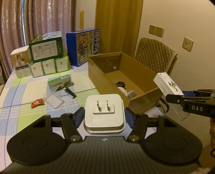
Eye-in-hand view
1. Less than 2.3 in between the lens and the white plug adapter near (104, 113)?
no
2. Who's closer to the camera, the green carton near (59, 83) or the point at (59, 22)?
the green carton near (59, 83)
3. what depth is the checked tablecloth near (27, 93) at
421 mm
